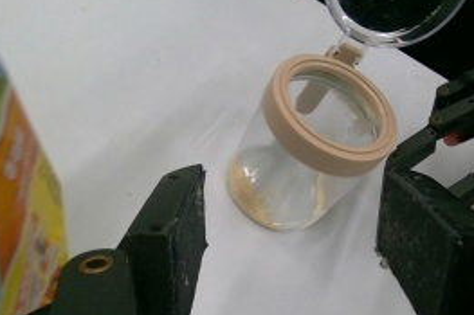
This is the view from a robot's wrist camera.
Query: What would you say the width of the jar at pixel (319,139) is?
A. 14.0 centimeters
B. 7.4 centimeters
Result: B. 7.4 centimeters
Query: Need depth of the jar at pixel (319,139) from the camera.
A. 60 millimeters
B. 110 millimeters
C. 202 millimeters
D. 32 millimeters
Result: C. 202 millimeters
